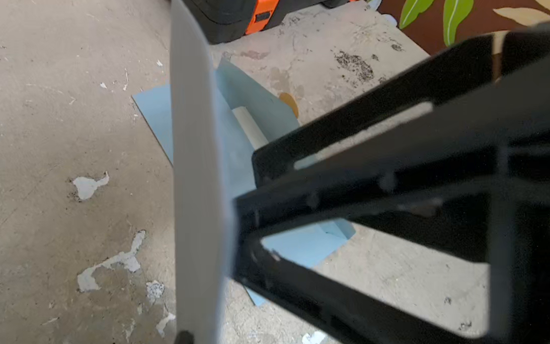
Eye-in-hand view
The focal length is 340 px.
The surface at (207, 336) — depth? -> Estimated at 0.079 m.
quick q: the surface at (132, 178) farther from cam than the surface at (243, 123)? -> No.
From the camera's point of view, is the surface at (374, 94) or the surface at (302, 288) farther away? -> The surface at (374, 94) is more distant.
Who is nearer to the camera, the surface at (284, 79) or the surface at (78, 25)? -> The surface at (78, 25) is nearer the lens.
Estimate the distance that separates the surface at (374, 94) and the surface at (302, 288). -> Best guess: 0.065 m.
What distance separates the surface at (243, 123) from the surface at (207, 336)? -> They're about 0.295 m apart.
